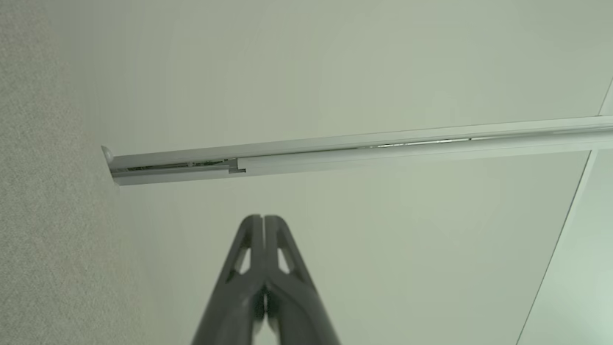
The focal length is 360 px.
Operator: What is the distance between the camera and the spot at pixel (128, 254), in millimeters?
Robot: 407 millimeters
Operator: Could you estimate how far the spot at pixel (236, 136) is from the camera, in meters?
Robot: 0.721 meters
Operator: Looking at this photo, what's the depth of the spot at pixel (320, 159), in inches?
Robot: 30.0 inches
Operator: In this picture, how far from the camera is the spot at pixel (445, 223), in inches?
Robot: 34.5 inches
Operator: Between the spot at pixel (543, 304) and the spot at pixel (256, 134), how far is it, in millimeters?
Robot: 962 millimeters
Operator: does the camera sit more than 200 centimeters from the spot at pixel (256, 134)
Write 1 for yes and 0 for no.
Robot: 0
